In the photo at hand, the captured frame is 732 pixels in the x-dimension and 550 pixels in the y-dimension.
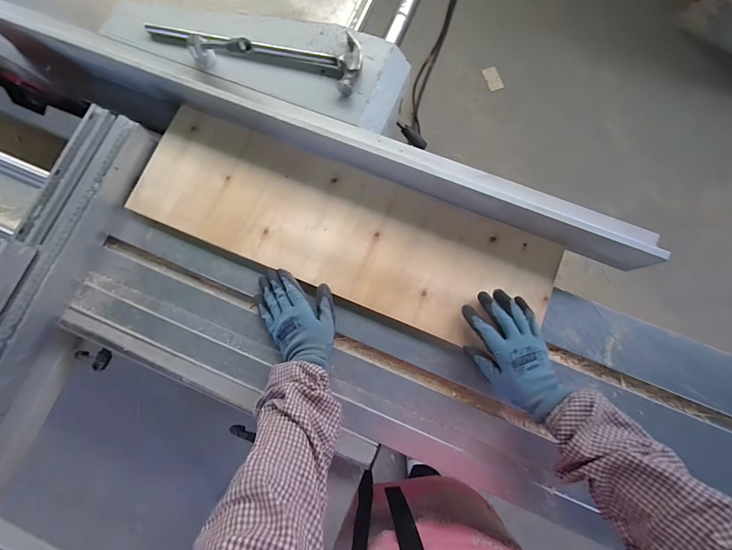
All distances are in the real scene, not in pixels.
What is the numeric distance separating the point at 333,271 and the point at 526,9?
1589mm

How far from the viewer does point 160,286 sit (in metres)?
0.534

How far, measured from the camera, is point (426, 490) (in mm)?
733

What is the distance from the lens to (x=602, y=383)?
493 mm

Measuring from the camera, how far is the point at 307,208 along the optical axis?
1.763 ft

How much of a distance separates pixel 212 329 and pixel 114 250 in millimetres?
216

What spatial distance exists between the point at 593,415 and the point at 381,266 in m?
0.322

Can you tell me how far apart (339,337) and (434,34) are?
1504mm

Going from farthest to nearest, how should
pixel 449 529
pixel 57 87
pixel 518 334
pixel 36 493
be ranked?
pixel 36 493 → pixel 57 87 → pixel 449 529 → pixel 518 334

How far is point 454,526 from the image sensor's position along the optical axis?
1.748ft

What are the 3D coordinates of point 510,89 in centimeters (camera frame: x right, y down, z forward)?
(61.1, -78.6, 141.9)

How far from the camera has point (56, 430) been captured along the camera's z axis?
116.7cm

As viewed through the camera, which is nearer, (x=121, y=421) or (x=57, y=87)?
(x=57, y=87)

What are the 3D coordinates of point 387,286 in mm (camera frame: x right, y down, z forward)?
(33, 17, 513)

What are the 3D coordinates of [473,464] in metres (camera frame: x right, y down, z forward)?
(0.154, 0.272, 0.481)

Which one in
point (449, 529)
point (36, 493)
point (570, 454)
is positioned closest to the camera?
point (570, 454)

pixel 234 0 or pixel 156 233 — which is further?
pixel 234 0

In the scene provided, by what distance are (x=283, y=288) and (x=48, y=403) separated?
457 mm

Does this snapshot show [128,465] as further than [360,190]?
Yes

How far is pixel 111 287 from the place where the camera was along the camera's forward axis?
53.5cm

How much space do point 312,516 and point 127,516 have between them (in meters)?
1.432

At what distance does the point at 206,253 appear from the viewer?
540 millimetres

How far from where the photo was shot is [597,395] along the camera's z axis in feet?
1.300
